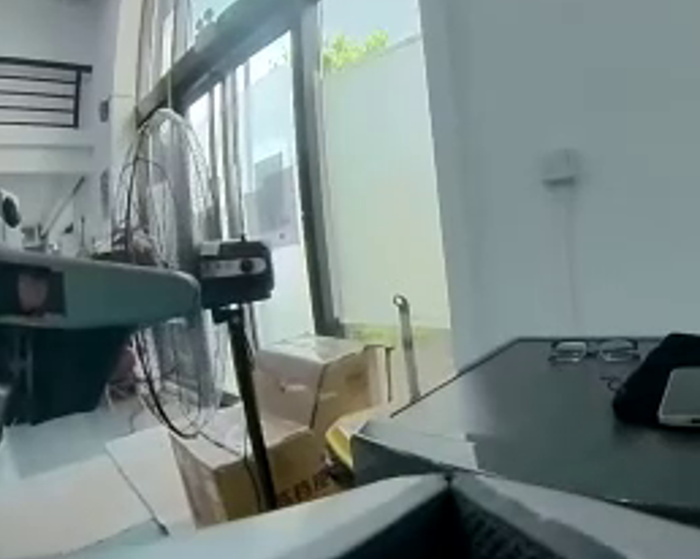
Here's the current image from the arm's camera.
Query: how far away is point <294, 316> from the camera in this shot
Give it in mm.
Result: 2311 millimetres
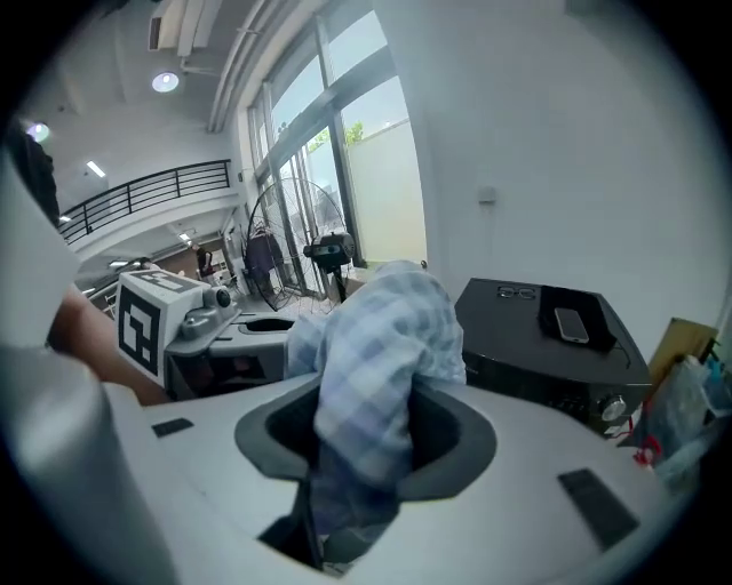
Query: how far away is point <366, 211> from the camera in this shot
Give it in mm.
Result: 1649 millimetres
